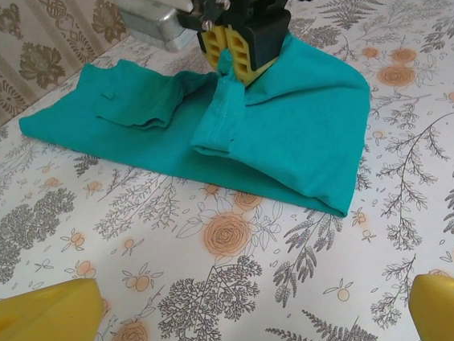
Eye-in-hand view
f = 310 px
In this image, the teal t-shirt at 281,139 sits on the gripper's right.
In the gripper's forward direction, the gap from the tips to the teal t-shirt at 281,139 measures 17 centimetres.
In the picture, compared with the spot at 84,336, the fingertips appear higher.
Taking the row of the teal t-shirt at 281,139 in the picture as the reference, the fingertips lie below it.
